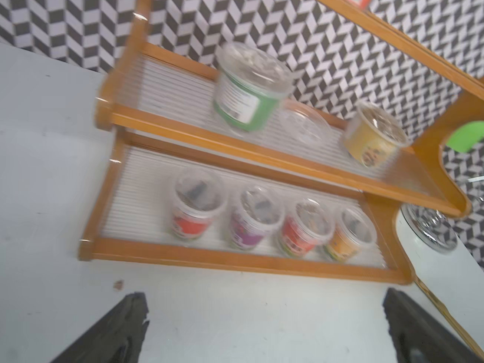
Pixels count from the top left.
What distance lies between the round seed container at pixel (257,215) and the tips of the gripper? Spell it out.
twenty-two centimetres
